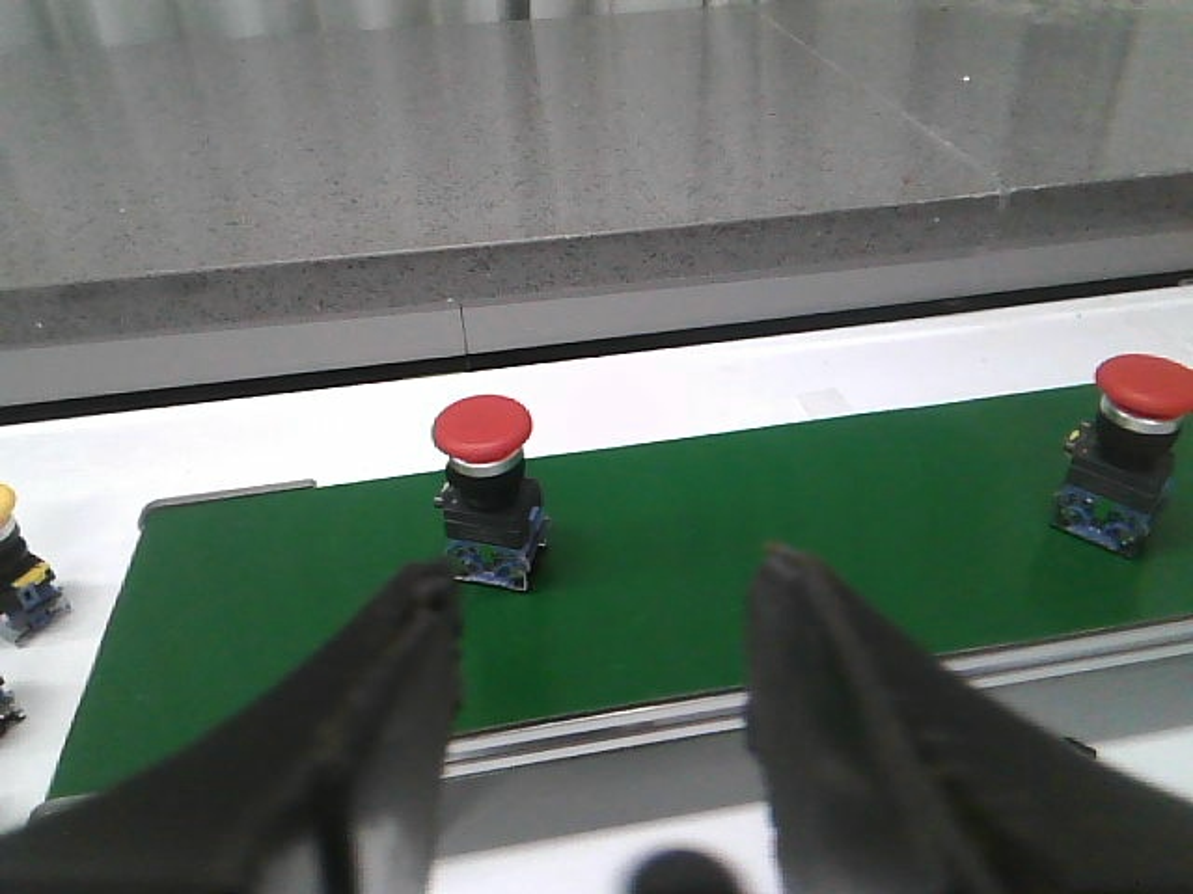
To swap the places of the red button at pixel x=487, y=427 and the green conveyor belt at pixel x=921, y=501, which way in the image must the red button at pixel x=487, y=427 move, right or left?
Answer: Right.
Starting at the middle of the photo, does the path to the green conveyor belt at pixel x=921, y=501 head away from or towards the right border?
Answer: Towards.
